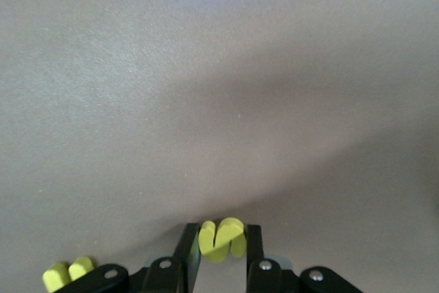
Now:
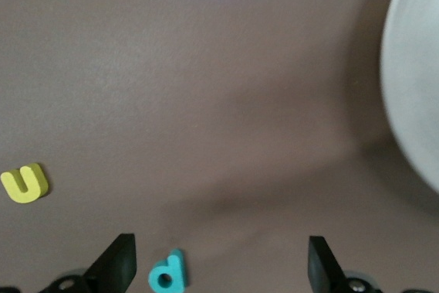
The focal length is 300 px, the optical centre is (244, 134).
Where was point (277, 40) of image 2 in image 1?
[391, 137]
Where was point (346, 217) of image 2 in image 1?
out of view
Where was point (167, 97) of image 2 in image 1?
[257, 191]
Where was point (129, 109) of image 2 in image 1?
[209, 201]
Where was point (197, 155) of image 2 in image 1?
[282, 256]
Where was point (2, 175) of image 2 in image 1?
[45, 273]
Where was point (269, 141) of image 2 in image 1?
[366, 244]
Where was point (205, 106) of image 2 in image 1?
[300, 203]
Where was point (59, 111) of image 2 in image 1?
[122, 199]
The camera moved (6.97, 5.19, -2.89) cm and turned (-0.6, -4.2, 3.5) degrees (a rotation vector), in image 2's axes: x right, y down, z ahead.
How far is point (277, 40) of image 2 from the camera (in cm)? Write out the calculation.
Same point in image 1: (391, 137)
Lens distortion: small
With the camera's turn undone = (391, 137) rotated by (0.6, 4.2, -3.5) degrees = (419, 124)
Shift in x = 419 - 277 = 142 px
Pixels from centre = 419 - 244 = 175 px
Depth = (focal length * move right - pixels from centre * move ahead) / shift = (300 * 6.97 - 175 * (-2.89)) / 142 = (2091 - (-505.75)) / 142 = 2596.75 / 142 = 18.3 cm
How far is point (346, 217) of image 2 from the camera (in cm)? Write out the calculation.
Same point in image 1: out of view, so can't triangulate
Depth by eye ~ 20.3 cm
